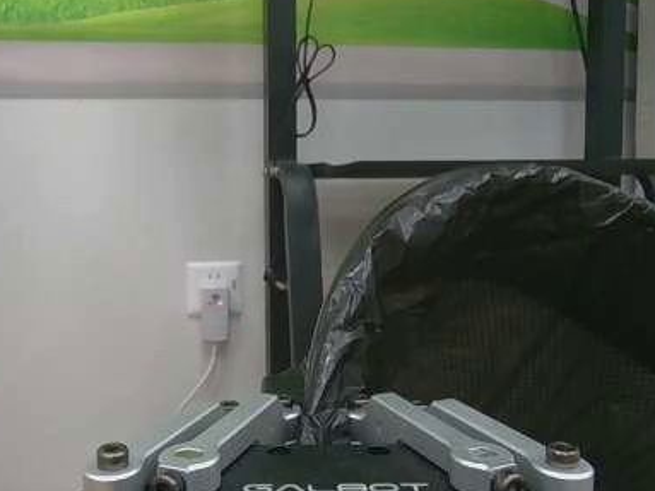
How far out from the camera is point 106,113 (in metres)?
1.008

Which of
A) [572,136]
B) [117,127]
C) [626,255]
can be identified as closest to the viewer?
[626,255]

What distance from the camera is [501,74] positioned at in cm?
115.0

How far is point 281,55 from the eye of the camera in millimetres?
922

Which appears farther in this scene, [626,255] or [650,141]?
[650,141]

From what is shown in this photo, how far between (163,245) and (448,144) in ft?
1.641

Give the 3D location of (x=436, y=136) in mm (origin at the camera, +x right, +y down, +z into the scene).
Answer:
(181, -182, 1135)

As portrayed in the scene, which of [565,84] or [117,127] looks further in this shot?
[565,84]

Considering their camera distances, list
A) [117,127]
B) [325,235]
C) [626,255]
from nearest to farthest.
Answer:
[626,255], [117,127], [325,235]

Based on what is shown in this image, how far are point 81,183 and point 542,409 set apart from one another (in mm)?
871

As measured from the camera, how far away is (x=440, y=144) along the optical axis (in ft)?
3.735

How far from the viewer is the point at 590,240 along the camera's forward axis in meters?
0.276

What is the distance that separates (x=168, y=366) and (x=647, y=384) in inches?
34.58

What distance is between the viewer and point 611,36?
3.458ft

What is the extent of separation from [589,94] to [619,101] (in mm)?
46

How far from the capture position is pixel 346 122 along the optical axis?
1098 mm

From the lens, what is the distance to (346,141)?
1.101 m

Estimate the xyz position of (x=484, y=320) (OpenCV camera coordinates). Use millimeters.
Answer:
(65, 31, 287)

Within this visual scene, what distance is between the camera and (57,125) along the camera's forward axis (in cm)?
99.3

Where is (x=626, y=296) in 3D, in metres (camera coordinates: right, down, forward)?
(0.123, 0.021, 0.288)

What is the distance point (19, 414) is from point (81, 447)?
109mm

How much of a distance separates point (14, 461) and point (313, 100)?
743 mm

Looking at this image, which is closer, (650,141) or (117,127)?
(117,127)
